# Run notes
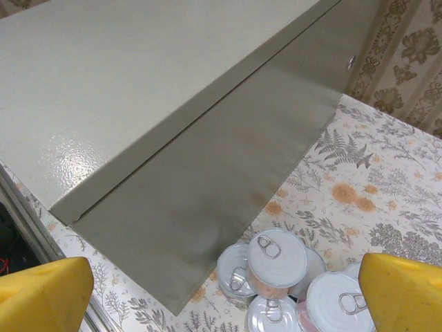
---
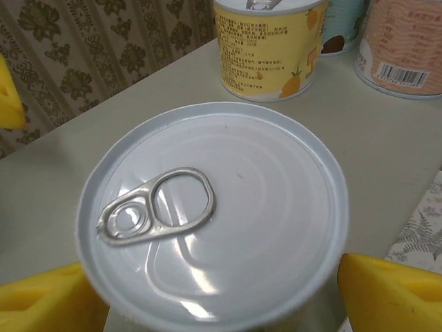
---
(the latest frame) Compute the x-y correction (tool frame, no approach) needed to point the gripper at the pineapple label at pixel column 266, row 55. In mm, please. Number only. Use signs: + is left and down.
[-27, -63]
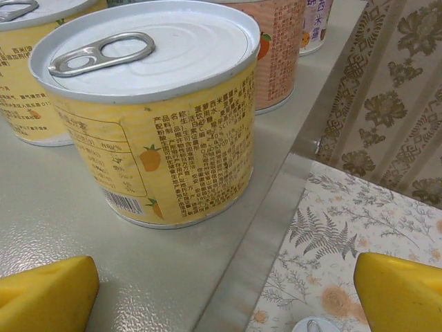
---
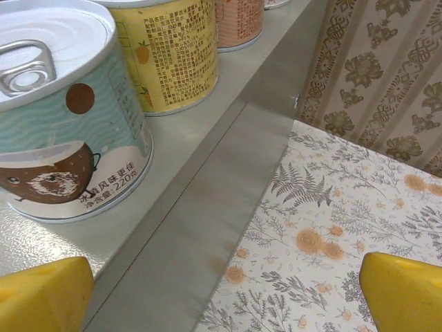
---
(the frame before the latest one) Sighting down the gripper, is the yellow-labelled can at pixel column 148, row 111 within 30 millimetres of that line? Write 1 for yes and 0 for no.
0
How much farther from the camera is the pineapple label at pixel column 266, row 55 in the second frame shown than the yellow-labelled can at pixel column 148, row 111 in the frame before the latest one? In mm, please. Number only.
97
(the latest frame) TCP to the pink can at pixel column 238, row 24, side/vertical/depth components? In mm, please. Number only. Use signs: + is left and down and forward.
[-10, -81, +135]
